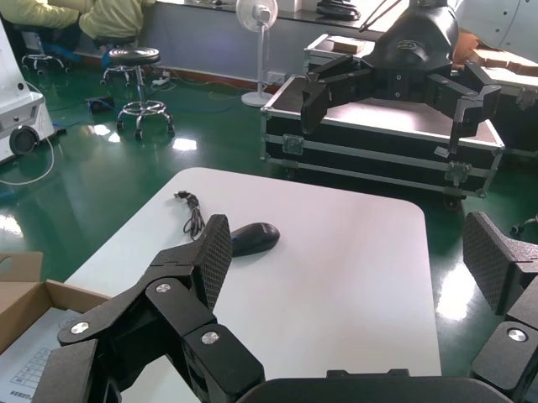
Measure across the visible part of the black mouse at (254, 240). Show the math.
Actual span ≈ 5.2 cm
Opposite edges: (251, 224), (257, 251)
Span in the image = √((257 − 251)² + (251 − 224)²) = 28 px
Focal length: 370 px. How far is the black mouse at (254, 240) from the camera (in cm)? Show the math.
Distance = focal length × actual span / span in the image = 370 × 5.2 / 28 = 68.7 cm
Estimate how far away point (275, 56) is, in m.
3.148
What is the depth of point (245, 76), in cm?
337.4
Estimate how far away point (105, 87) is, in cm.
324.0
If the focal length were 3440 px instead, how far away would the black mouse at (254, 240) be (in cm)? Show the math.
Distance = focal length × actual span / span in the image = 3440 × 5.2 / 28 = 638.9 cm
